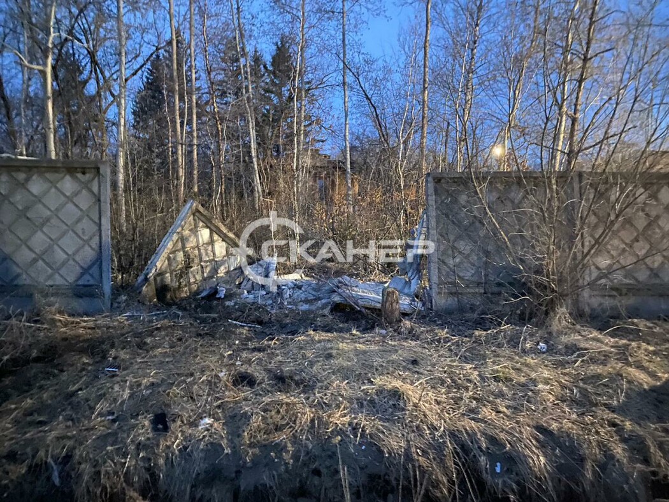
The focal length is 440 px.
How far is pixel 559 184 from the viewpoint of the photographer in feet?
16.4

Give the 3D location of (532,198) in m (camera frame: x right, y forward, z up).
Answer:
(2.13, 4.72, 0.56)

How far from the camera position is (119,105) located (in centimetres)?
1132

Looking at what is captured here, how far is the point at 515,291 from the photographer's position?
16.3 feet

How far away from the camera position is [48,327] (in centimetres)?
440

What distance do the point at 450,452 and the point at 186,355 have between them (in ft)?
7.71

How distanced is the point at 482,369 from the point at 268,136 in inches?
476

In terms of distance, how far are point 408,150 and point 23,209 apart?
8427 millimetres

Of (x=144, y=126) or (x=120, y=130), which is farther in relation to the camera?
(x=144, y=126)

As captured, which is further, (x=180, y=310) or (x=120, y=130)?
(x=120, y=130)

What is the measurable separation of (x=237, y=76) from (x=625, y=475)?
52.3 ft

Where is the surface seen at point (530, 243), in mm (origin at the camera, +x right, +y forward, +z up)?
(2240, 5023, 87)

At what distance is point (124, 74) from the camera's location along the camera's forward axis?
11266 mm

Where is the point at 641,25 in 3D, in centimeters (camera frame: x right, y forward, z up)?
(292, 418, 215)

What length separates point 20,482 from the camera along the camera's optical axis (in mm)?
2461

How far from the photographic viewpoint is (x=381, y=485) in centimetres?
255

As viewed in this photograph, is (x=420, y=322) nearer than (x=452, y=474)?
No

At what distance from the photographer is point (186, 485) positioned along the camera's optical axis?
249 cm

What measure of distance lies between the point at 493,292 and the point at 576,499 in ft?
9.35

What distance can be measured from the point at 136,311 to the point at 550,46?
5.46 metres

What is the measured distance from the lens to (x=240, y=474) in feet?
8.28

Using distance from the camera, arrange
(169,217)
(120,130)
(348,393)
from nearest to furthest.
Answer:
(348,393) → (169,217) → (120,130)

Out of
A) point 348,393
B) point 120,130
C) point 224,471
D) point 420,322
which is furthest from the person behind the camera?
point 120,130
